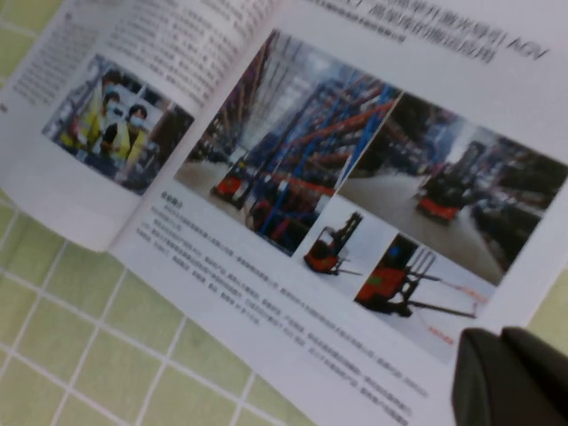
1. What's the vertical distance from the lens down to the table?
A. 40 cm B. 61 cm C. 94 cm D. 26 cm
D
